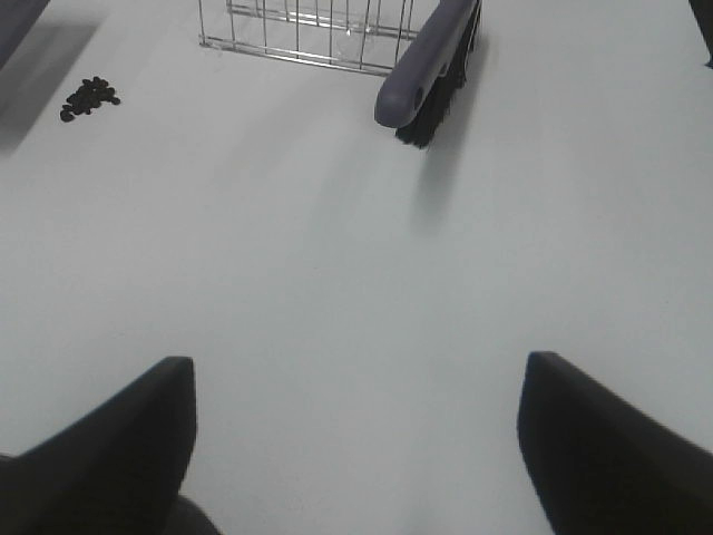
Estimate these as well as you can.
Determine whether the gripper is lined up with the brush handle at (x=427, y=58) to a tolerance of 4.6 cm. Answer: no
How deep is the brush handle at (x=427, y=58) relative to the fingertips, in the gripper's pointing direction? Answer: The along-axis distance from the fingertips to the brush handle at (x=427, y=58) works out to 33.0 cm.
